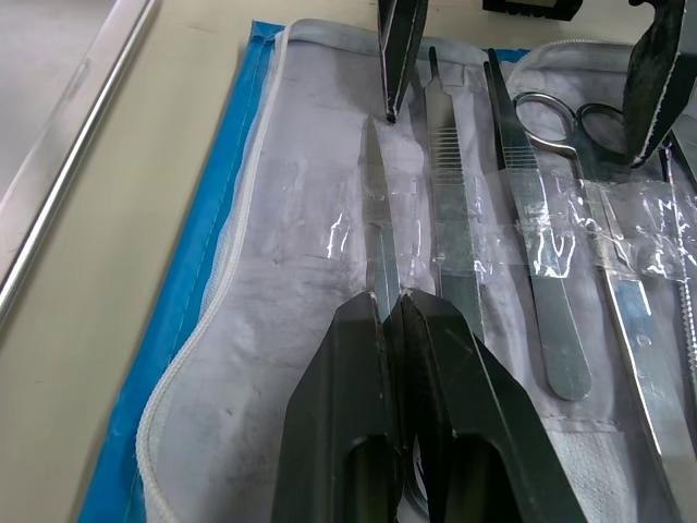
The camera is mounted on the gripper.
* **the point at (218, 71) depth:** 15.8 centimetres
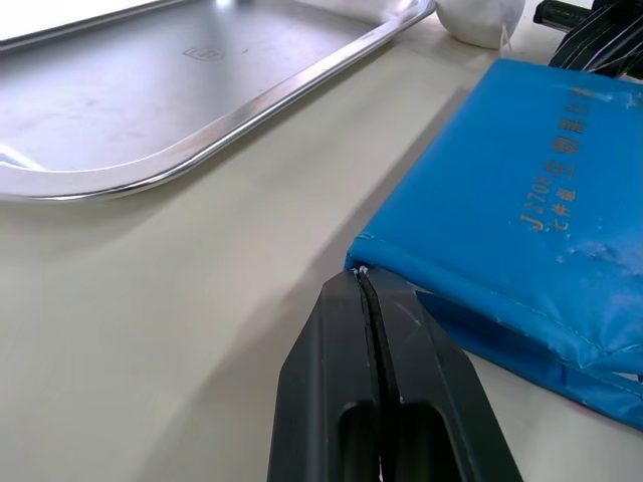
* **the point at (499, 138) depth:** 14.4 centimetres
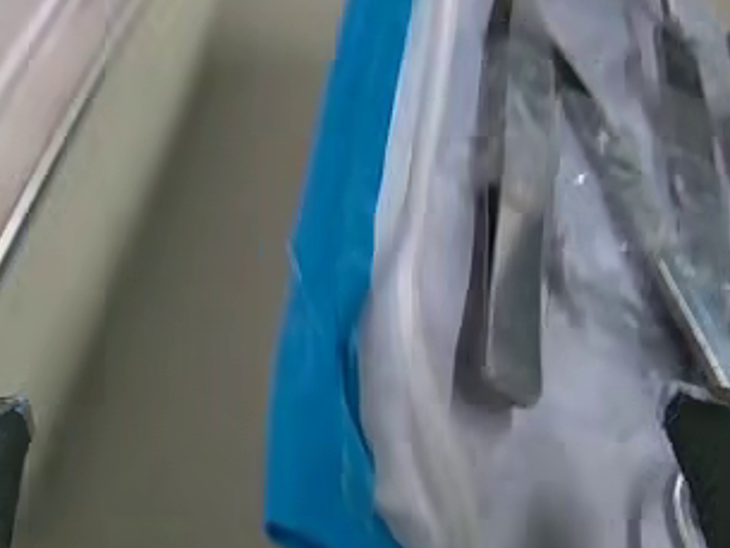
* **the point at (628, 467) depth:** 11.5 centimetres
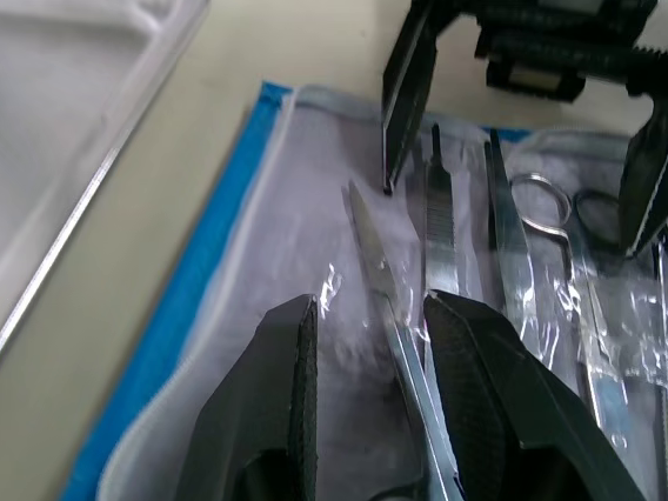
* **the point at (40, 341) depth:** 12.4 centimetres
